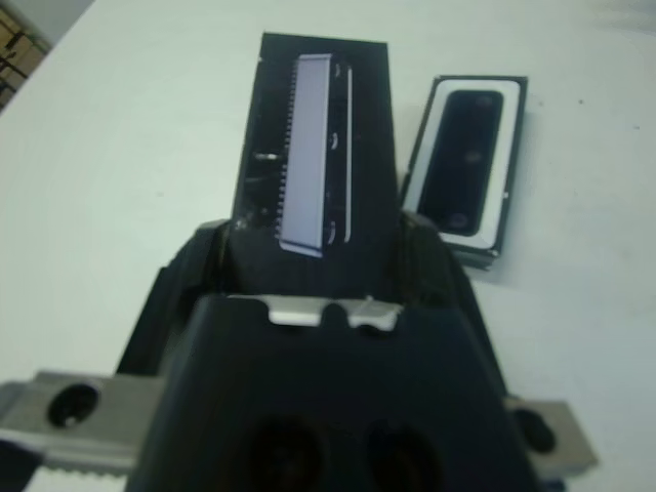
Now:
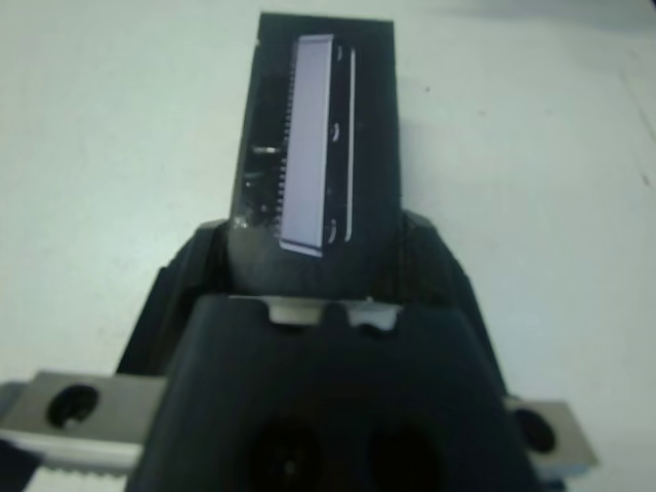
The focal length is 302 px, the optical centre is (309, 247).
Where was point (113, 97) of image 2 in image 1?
hidden
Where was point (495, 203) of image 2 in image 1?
[639, 220]
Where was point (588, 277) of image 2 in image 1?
out of view
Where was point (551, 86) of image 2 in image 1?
out of view
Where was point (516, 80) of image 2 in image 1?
out of view
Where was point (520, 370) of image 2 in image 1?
[632, 374]
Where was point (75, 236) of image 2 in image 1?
hidden
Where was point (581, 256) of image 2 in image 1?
out of view
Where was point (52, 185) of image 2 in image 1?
hidden
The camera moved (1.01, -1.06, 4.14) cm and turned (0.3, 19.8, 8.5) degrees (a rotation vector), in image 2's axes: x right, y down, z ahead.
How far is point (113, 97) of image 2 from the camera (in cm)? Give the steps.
Match in image 1: hidden, so can't triangulate
Estimated depth ≈ 16.7 cm
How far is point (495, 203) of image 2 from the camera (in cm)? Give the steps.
Match in image 1: (639, 220)
Lens distortion: too large to triangulate
Estimated depth ≈ 13.8 cm
